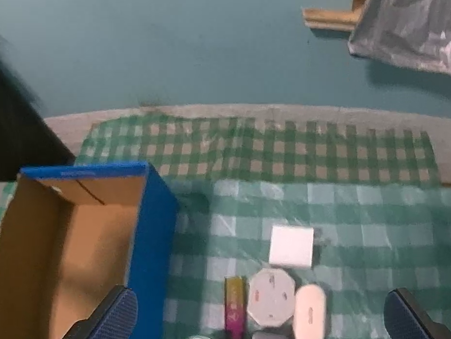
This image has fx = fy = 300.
### Measuring sideways from the green checked cloth at 393,231, which edge of the frame, left or right, could a ruler reach only in the longest distance?
left

### Which side border of the image, left or right, has more space between it and the green checked cloth at 393,231?
left

### Should someone behind the camera, looking the same way, grab the white oval case at 310,315 with their left or right hand if they want to reach across their body?
left

